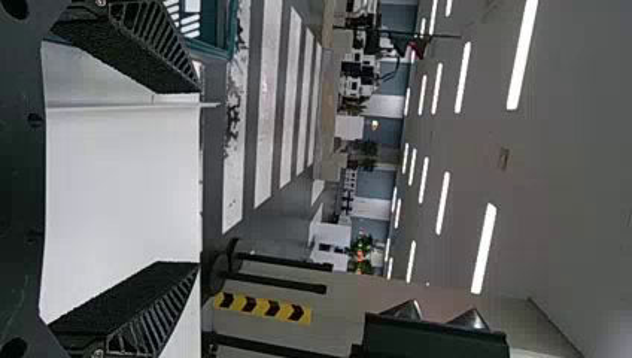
[request] What's the distance to the spot at x=434, y=15 from the camera position? In metres, please.
[reply] 9.34 meters
[request] Tell me the distance from the camera to the spot at x=249, y=231. In metres, please.
[reply] 3.28 meters
[request] Who's closer to the camera, the spot at x=161, y=145 or the spot at x=441, y=88?
[reply] The spot at x=161, y=145
[request] Distance of the spot at x=480, y=163 from the lens? In metres, please.
[reply] 4.58 meters
[request] Is the distance from the camera to the spot at x=346, y=134 smaller than the distance from the camera to the spot at x=400, y=336?
[reply] No
[request] how far is it the spot at x=434, y=15 to the spot at x=161, y=145
In metres, please.
[reply] 10.63 meters
